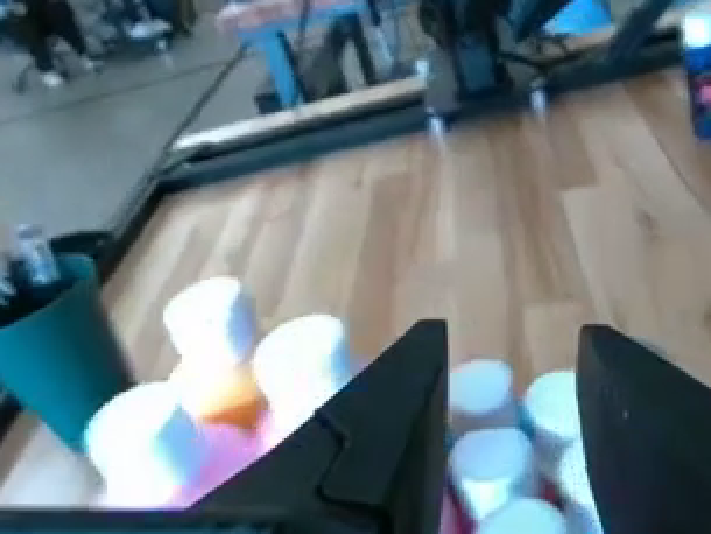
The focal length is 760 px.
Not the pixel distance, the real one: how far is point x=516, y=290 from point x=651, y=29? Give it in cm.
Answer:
38.2
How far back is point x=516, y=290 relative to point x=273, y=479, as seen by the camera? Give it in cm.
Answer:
43.1
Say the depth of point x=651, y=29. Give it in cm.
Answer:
71.3
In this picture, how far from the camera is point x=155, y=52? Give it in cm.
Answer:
497.8
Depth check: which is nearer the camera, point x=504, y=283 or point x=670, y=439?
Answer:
point x=670, y=439
